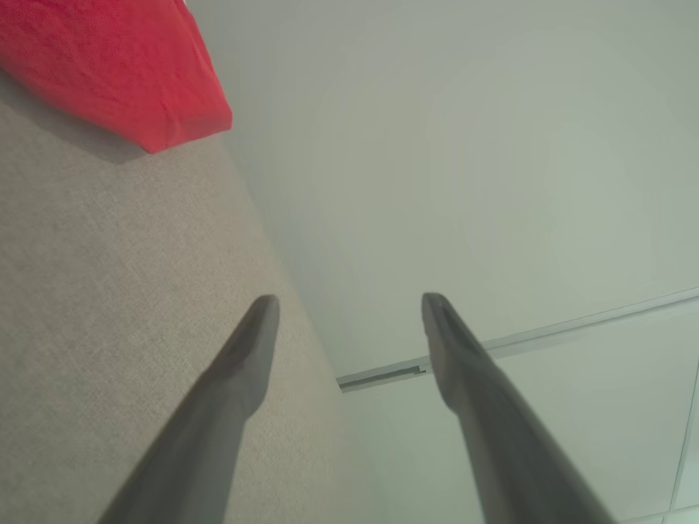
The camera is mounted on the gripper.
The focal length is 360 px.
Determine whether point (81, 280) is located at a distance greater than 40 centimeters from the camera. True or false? False.
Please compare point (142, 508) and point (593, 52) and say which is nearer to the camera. Point (142, 508).
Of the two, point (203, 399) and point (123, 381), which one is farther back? Point (123, 381).
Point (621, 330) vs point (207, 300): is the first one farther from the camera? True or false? True.
